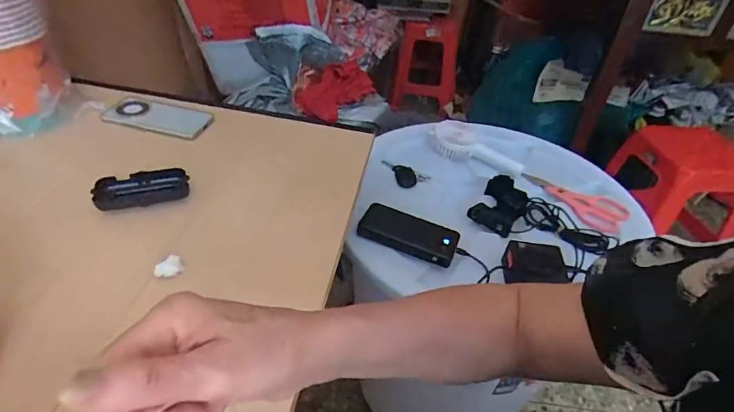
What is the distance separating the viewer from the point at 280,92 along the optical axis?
1245 millimetres

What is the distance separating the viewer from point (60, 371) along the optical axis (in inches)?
17.28

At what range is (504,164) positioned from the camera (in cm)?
88.7

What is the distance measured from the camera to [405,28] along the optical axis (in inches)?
81.48

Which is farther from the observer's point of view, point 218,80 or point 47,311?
point 218,80

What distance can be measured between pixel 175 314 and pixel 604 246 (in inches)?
27.57

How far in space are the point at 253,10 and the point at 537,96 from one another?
4.710 ft

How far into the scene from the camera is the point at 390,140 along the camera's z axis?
2.975 ft

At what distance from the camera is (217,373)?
0.669ft

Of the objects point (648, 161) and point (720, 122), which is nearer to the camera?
point (648, 161)

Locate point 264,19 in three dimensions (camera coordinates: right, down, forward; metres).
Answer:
(-0.279, -0.506, 1.132)

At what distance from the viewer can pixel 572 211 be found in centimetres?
77.6

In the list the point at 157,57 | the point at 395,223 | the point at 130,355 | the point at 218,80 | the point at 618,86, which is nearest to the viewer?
the point at 130,355

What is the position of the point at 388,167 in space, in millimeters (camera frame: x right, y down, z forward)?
(46, -81, 869)

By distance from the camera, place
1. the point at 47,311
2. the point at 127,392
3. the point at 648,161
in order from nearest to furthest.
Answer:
1. the point at 127,392
2. the point at 47,311
3. the point at 648,161

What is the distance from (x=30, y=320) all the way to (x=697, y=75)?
8.339 ft

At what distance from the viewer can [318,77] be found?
1204mm

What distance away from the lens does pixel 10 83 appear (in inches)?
23.21

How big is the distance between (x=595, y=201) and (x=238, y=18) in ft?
3.268

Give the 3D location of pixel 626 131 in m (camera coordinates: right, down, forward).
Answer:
(1.287, -0.368, 2.069)

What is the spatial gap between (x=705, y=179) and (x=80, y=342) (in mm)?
1674

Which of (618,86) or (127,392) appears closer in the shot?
(127,392)

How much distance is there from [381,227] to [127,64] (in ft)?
3.232
